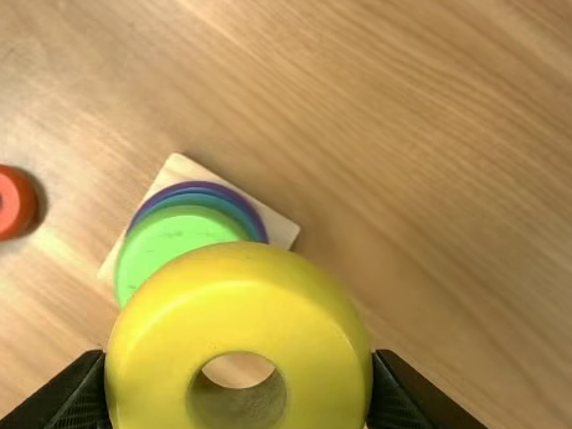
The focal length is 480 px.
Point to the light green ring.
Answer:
(160, 248)

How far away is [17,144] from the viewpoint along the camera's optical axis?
26.7 cm

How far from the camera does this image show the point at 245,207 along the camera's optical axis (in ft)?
0.791

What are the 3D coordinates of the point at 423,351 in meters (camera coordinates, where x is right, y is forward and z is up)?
(0.084, 0.307, -0.084)

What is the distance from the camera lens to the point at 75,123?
0.271 meters

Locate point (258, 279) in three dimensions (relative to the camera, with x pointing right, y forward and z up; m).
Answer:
(-0.005, 0.078, -0.010)

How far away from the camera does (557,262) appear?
317 mm

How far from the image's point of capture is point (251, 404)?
3.94 inches

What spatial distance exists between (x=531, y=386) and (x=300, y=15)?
10.65 inches

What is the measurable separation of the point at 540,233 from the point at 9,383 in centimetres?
33.6

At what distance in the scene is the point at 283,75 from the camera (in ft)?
0.942

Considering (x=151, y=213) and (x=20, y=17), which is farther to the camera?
(x=20, y=17)

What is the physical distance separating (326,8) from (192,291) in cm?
25.4

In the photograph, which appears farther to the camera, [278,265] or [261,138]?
[261,138]

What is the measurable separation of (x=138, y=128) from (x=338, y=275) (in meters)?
0.149

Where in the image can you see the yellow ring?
(240, 305)

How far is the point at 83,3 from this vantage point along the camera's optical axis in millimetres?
268

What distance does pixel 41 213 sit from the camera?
0.886 ft

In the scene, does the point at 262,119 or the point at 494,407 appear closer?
the point at 262,119
